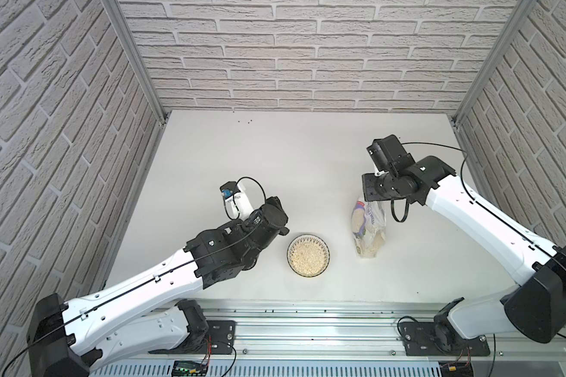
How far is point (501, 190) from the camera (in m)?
1.02
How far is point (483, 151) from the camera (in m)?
1.12
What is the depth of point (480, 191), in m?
1.05
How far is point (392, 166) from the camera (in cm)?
60.9
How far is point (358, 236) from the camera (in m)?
0.87
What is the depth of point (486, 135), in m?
1.10
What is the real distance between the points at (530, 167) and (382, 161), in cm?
55.4
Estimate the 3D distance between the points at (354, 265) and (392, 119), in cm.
61.1
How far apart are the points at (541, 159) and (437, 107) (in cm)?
44.0
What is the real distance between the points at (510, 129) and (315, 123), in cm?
64.4
